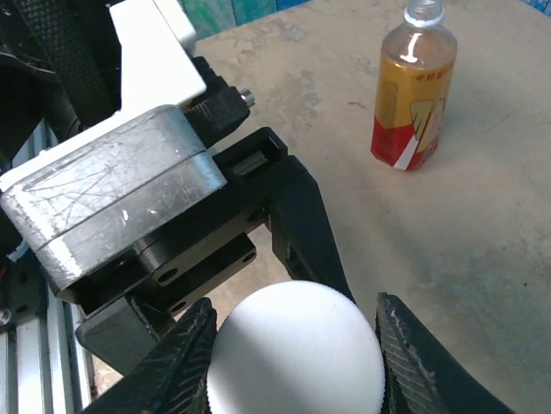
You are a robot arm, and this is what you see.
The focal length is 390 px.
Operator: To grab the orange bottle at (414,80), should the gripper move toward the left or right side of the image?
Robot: right
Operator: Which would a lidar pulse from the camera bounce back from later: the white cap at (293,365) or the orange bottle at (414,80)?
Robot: the orange bottle
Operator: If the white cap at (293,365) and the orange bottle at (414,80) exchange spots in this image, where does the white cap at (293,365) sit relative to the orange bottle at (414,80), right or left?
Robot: right
